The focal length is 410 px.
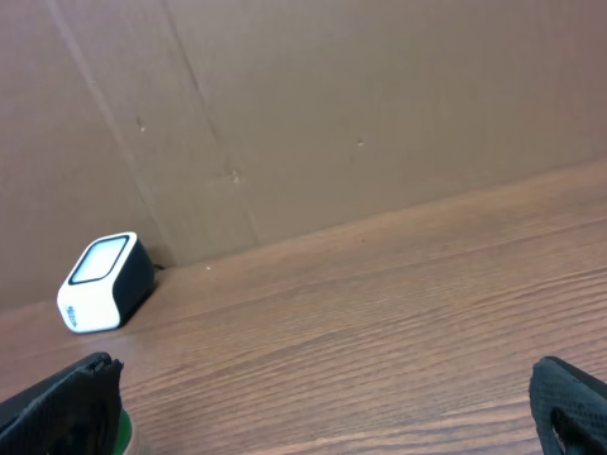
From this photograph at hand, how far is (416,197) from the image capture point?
610 millimetres

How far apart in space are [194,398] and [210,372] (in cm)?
3.2

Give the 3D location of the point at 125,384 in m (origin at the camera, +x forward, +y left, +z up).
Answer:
(0.441, 0.184, -0.164)

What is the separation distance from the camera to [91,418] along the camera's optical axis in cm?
8.8

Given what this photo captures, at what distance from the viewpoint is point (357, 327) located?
0.401 m

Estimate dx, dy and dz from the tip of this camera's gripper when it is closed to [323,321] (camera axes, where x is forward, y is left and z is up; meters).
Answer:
(0.333, -0.014, -0.064)

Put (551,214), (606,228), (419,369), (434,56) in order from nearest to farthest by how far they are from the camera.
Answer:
(419,369) < (606,228) < (551,214) < (434,56)

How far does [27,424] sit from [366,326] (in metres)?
0.351

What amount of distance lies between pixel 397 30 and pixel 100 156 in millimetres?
457

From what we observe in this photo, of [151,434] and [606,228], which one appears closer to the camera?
[151,434]

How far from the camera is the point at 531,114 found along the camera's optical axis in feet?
1.788

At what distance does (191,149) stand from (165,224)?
0.133 meters

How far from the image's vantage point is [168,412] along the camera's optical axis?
38.2 cm

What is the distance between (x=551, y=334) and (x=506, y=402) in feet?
0.255

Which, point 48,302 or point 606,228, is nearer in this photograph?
point 606,228

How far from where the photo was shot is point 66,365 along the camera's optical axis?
516 mm

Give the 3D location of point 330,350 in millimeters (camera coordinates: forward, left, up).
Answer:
(384, -26, -115)

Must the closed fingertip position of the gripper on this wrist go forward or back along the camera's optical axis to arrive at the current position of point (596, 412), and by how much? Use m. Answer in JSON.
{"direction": "back", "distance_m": 0.026}

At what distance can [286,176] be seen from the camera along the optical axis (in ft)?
2.012

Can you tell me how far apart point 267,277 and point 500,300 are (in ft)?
0.971

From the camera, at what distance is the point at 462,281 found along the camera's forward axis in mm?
411

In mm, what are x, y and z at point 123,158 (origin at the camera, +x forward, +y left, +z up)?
(622, 263, 102)

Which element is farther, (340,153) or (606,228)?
(340,153)

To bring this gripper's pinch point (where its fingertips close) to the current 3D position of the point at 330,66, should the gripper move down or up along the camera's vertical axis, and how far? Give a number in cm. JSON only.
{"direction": "up", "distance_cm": 25.0}

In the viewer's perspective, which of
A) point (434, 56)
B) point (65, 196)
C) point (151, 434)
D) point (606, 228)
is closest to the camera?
point (151, 434)

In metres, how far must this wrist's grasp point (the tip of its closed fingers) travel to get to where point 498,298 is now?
0.326

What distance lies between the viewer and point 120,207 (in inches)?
25.88
